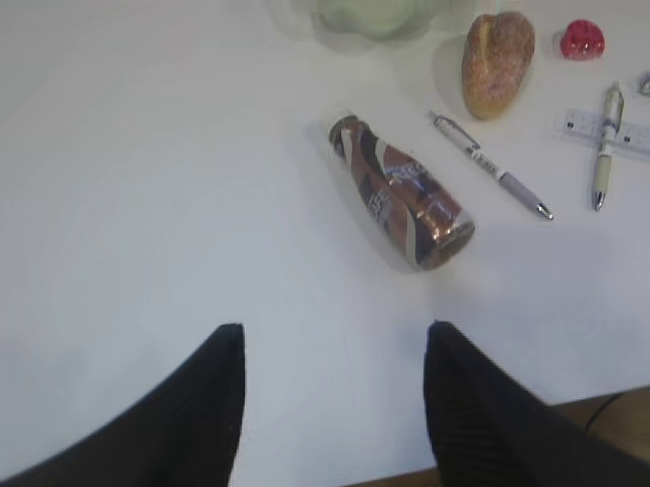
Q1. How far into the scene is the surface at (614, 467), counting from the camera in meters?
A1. 0.065 m

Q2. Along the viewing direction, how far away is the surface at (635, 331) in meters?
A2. 0.388 m

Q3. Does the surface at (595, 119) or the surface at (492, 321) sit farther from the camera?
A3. the surface at (595, 119)

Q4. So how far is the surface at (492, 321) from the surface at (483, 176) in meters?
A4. 0.134 m

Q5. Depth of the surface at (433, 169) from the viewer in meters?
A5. 0.458 m

